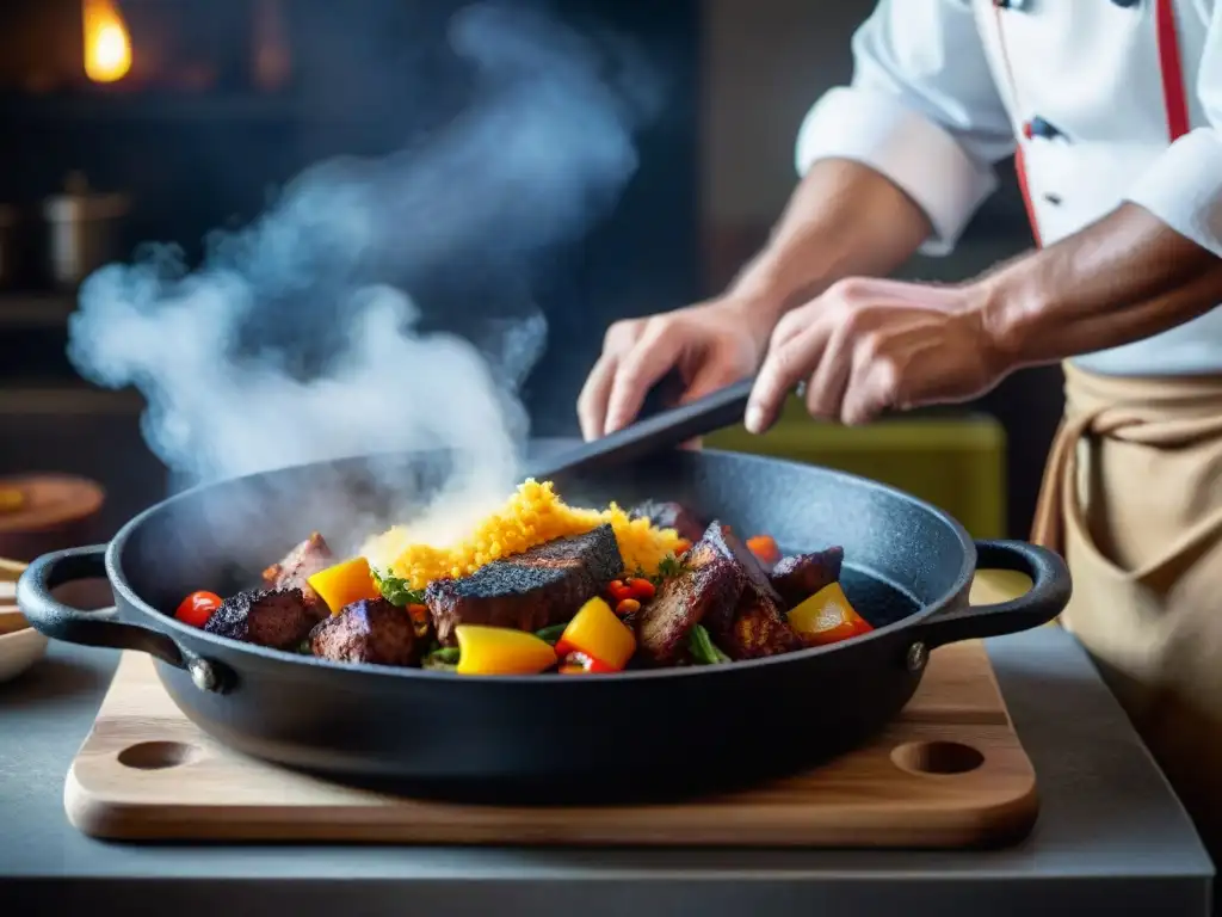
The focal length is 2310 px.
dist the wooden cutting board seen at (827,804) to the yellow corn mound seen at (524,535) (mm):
245
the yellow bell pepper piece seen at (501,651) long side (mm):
43
